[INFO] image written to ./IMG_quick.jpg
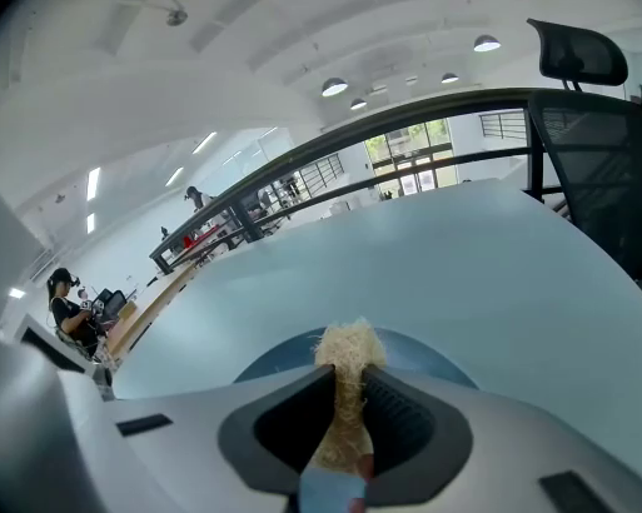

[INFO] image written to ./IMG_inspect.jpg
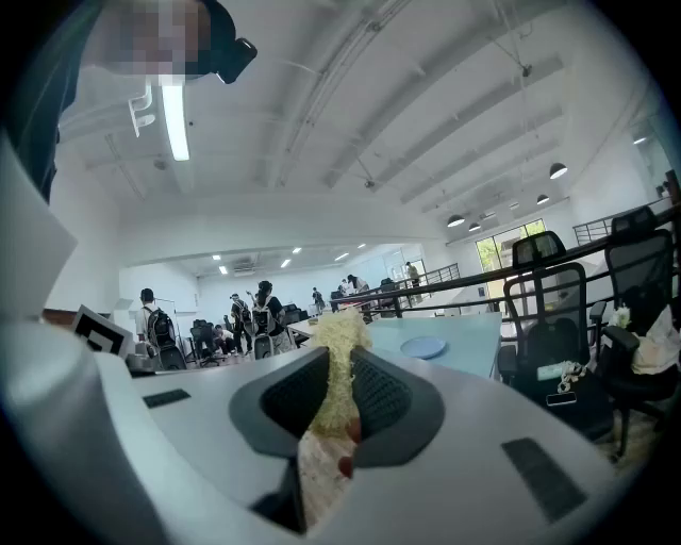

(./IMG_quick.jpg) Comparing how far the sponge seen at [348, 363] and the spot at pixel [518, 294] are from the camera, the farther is the spot at pixel [518, 294].
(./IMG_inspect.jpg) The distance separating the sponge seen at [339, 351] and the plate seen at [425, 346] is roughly 903 millimeters.
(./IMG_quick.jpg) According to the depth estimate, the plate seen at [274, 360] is 185 millimeters from the camera.
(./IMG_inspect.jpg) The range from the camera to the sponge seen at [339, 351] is 101 millimeters.
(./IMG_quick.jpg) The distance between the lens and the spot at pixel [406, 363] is 136 millimeters.
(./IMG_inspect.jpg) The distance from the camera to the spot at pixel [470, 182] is 4061 millimeters.
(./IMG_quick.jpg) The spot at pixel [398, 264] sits 271 millimeters from the camera.
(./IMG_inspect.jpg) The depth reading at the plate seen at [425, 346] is 766 millimeters.
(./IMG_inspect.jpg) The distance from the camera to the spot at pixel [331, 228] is 3414 millimeters.
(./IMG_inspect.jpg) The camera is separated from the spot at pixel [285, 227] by 2828 millimeters.
